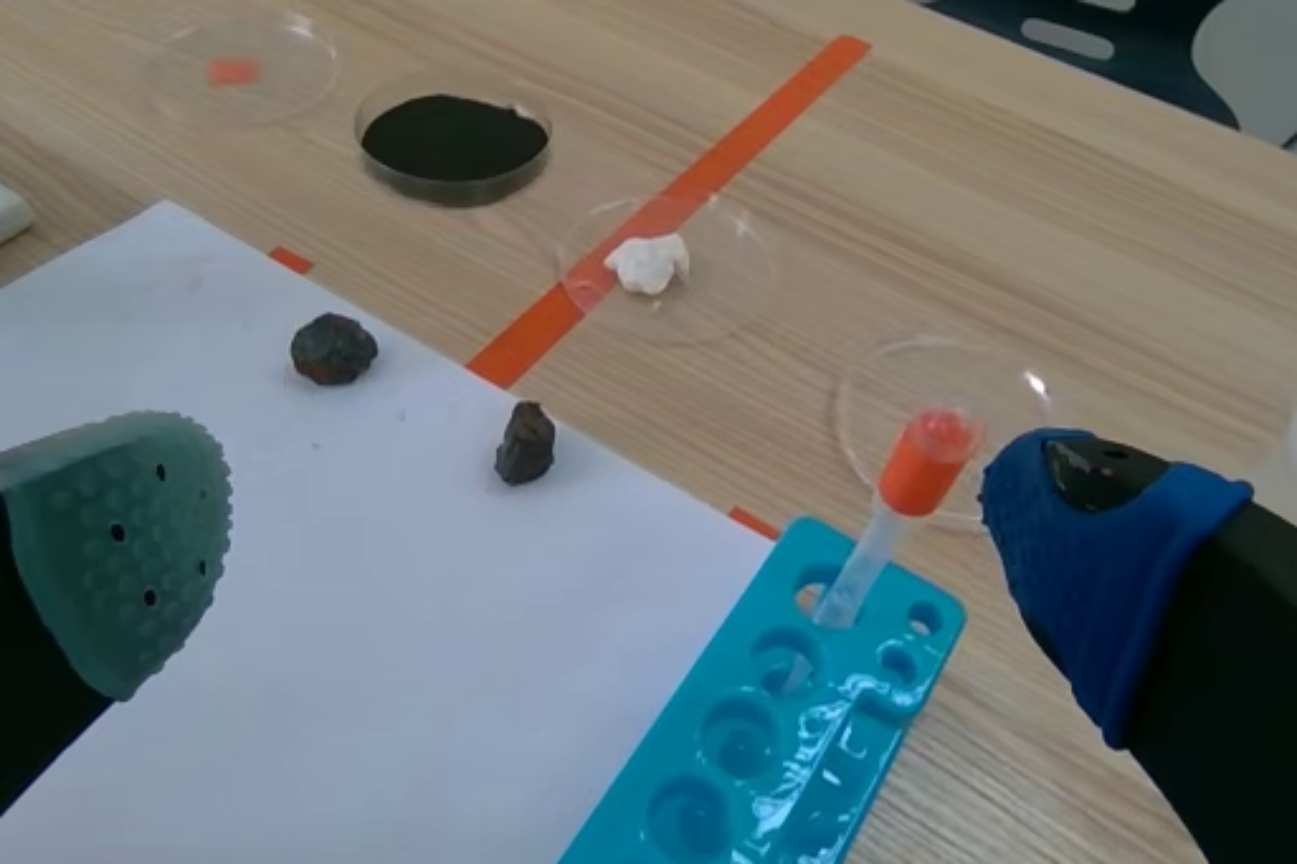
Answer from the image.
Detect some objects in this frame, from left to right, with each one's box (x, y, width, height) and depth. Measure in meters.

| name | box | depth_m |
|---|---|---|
| clear petri dish | [147, 13, 190, 114] | 0.470 |
| small orange piece | [208, 56, 53, 30] | 0.469 |
| dark rock | [291, 314, 86, 71] | 0.347 |
| clear petri dish | [355, 68, 197, 140] | 0.428 |
| black powder | [360, 94, 190, 111] | 0.444 |
| dark rock | [494, 400, 61, 84] | 0.330 |
| clear petri dish | [555, 195, 220, 150] | 0.415 |
| clear petri dish | [833, 334, 223, 198] | 0.390 |

